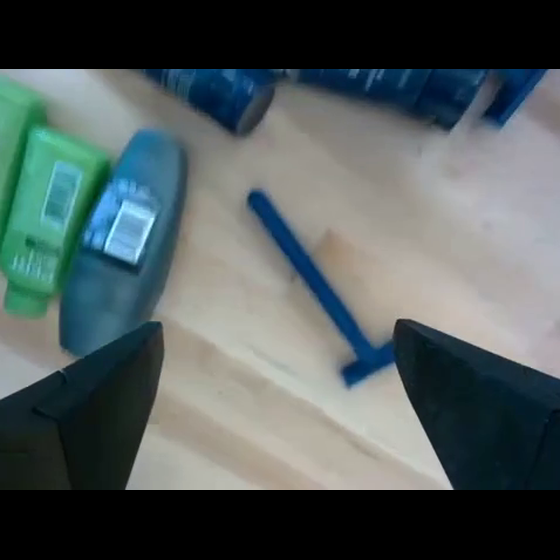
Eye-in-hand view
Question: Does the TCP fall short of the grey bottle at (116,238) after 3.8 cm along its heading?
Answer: yes

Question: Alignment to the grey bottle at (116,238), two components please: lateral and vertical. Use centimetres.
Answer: left by 7.3 cm and up by 1.1 cm

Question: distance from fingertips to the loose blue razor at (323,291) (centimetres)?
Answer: ~8.5 cm

